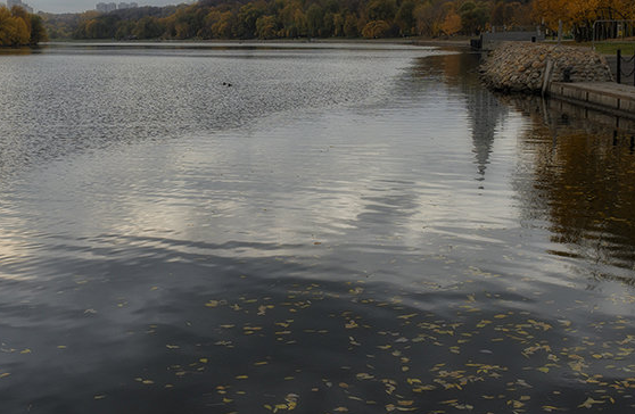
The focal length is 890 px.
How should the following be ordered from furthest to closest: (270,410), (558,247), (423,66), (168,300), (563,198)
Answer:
(423,66), (563,198), (558,247), (168,300), (270,410)

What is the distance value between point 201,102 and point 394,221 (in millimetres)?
26824

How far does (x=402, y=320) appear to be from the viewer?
8.36 m

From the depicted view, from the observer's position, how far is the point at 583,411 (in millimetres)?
6391

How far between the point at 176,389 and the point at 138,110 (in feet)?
96.9

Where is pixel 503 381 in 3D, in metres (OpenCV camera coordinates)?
(1.39, 1.32, 6.90)

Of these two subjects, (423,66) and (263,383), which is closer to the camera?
(263,383)

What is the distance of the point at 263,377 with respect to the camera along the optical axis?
698 cm

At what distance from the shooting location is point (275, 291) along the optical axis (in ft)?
30.5

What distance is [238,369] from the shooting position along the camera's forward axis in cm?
717

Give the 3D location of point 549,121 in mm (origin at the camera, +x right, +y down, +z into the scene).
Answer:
(7225, -2702, 28751)

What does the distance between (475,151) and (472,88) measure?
83.7 feet

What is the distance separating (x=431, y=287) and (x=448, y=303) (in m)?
0.59

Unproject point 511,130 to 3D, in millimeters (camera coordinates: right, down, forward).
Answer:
(5479, -2188, 25948)

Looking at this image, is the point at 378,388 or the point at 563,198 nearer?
the point at 378,388

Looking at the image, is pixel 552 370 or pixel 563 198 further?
pixel 563 198

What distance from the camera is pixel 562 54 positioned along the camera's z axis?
136 feet

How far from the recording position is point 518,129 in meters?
26.3

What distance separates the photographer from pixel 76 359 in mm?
7398

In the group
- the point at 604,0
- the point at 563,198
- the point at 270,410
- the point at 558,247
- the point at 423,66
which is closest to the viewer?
the point at 270,410

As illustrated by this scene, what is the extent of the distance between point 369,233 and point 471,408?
592cm

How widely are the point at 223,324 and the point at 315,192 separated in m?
7.39

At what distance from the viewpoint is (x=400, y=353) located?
24.6 ft
